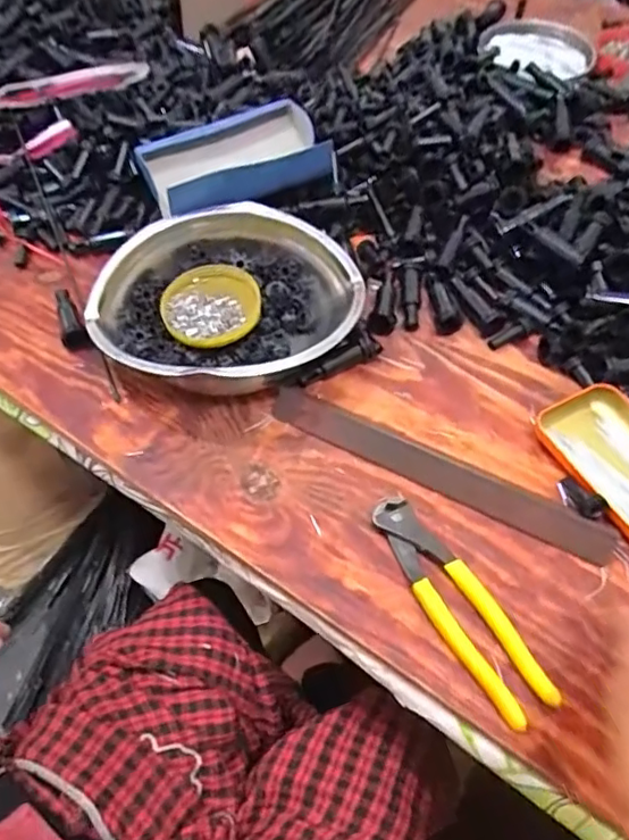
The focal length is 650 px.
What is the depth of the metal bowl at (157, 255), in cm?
54.3
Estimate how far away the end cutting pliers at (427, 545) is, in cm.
43.5
